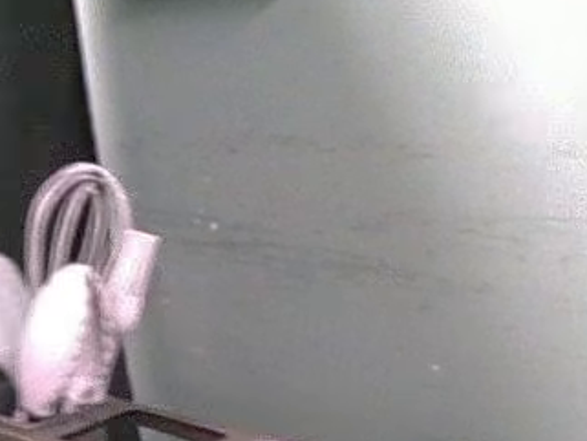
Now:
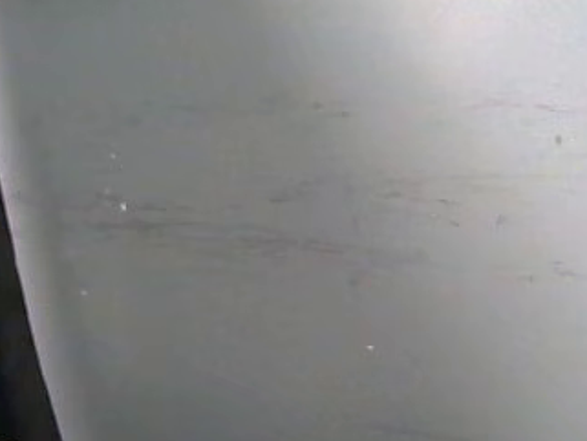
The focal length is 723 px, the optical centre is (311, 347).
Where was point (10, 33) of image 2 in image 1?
[122, 66]
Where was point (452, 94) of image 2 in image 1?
[527, 143]
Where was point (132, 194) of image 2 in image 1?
[224, 215]
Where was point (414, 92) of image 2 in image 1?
[492, 140]
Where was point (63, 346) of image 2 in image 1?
[144, 350]
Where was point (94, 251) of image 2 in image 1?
[182, 265]
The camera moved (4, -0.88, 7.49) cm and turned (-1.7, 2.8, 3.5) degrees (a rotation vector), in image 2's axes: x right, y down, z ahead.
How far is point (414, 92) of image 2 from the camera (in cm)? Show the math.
Same point in image 1: (492, 140)
Lens distortion: small
Without the rotation = (492, 140) rotated by (1.7, -2.8, -3.5) degrees = (443, 109)
Shift in x = 443 - 414 = 29 px
Pixels from centre = 443 - 311 = 132 px
Depth = (focal length * move right - pixels from centre * move ahead) / shift = (723 * 4 - 132 * 7.49) / 29 = (2892 - 988.68) / 29 = 1903.32 / 29 = 65.6 cm
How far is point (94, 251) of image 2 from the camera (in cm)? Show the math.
Same point in image 1: (182, 265)
Lens distortion: small
Without the rotation = (182, 265) rotated by (1.7, -2.8, -3.5) degrees = (139, 251)
Shift in x = 139 - 94 = 45 px
Pixels from centre = 139 - 311 = -172 px
Depth = (focal length * move right - pixels from centre * move ahead) / shift = (723 * 4 - (-172) * 7.49) / 45 = (2892 - (-1288.28)) / 45 = 4180.28 / 45 = 92.9 cm
